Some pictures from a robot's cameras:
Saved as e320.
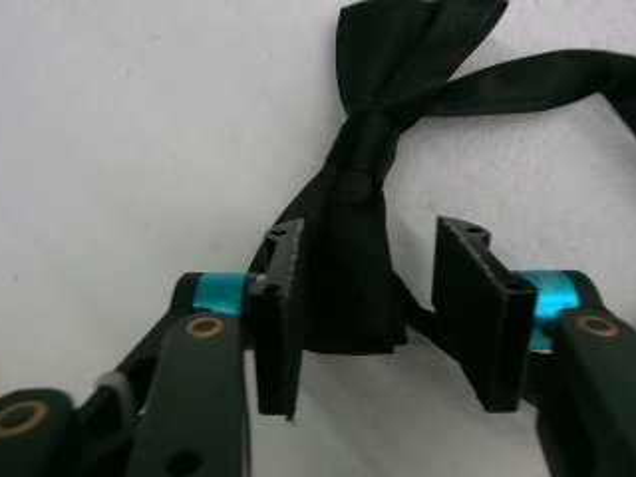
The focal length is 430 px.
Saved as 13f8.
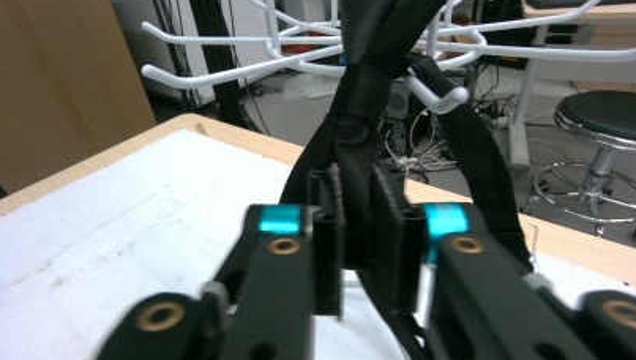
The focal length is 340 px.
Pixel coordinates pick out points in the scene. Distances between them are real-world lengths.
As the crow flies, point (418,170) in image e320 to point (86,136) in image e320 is 10.3 centimeters.
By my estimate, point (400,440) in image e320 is 11.2 centimeters from the camera.
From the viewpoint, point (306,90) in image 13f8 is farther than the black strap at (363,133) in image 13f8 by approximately 241.2 centimeters.
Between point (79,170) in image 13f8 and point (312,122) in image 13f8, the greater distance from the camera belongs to point (312,122) in image 13f8.
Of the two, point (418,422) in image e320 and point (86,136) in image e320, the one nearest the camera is point (418,422) in image e320.
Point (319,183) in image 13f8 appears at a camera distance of 9.7 centimeters.
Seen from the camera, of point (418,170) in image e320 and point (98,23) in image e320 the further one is point (98,23) in image e320.
